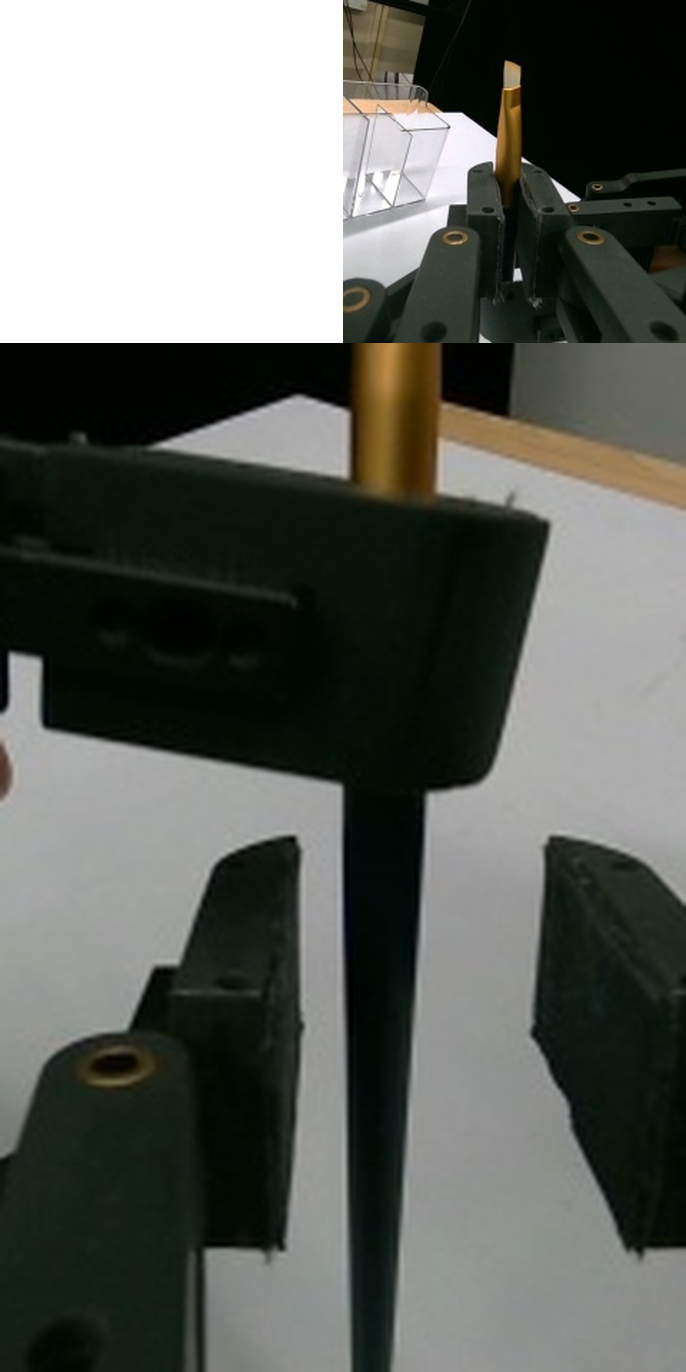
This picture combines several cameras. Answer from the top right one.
more remote of point (456, 40) and point (563, 298)	Point (456, 40).
point (393, 179) to the gold-and-black pen at pixel (509, 136) dist	19cm.
the gold-and-black pen at pixel (509, 136) vs point (393, 179) closest	The gold-and-black pen at pixel (509, 136).
depth excess of point (369, 77) over point (366, 218)	115cm.
depth of point (406, 216)	28cm.
estimated depth of point (606, 219)	14cm.
